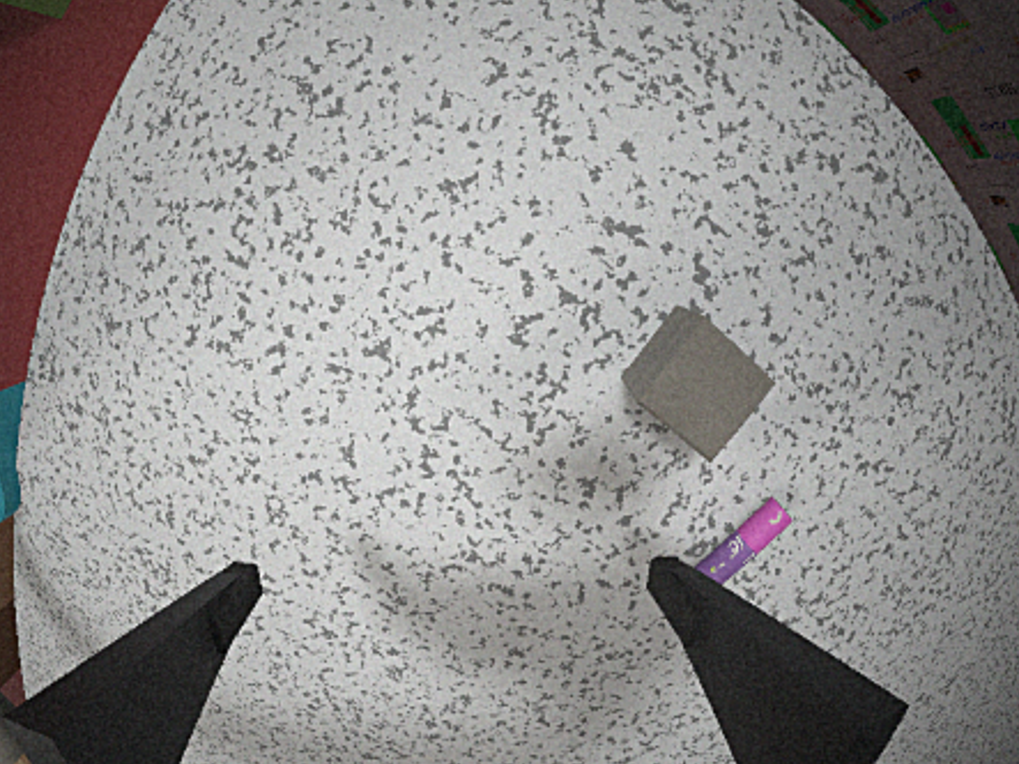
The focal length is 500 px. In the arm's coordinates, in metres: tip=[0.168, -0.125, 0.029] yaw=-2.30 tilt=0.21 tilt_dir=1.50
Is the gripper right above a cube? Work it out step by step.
Cube: at (695, 380)
Spot straight below the gripper: (482, 471)
Error right in the image ≈ 0.067 m
Error up in the image ≈ 0.048 m
Image right, in the arm's axes = (cos(yaw), sin(yaw)) = (cos(-2.30), sin(-2.30)) = (-0.666, -0.746)
Image up, in the arm's axes = (-sin(yaw), cos(yaw)) = (0.746, -0.666)
Move = error right × image right + error up × image up = 0.067 × (-0.666, -0.746) + 0.048 × (0.746, -0.666) = (-0.009, -0.082) m
Target = tip + move = (0.168, -0.125) + (-0.009, -0.082) = (0.159, -0.207) m
Distance to move = √((-0.009)² + (-0.082)²) = 0.082 m
Lined up (within 0.02 m)? 0.082 ≥ 0.02, so no
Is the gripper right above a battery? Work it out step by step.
Battery: at (746, 541)
Spot straight below the gripper: (482, 471)
Error right in the image ≈ 0.109 m
Error up in the image ≈ -0.022 m
Image right, in the arm's axes = (cos(yaw), sin(yaw)) = (cos(-2.30), sin(-2.30)) = (-0.666, -0.746)
Image up, in the arm's axes = (-sin(yaw), cos(yaw)) = (0.746, -0.666)
Move = error right × image right + error up × image up = 0.109 × (-0.666, -0.746) + (-0.022) × (0.746, -0.666) = (-0.089, -0.067) m
Target = tip + move = (0.168, -0.125) + (-0.089, -0.067) = (0.079, -0.192) m
Distance to move = √((-0.089)² + (-0.067)²) = 0.111 m
Lined up (within 0.02 m)? 0.111 ≥ 0.02, so no
